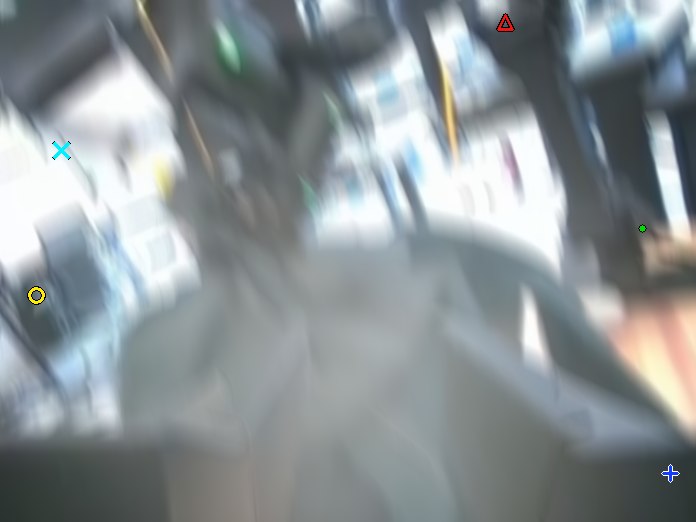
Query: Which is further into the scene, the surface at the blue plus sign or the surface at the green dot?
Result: the surface at the green dot
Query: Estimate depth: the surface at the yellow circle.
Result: approximately 370 cm
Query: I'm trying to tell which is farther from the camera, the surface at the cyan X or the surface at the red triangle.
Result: the surface at the cyan X
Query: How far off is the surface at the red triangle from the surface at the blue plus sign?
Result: approximately 53 cm
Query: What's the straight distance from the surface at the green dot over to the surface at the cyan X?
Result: approximately 436 cm
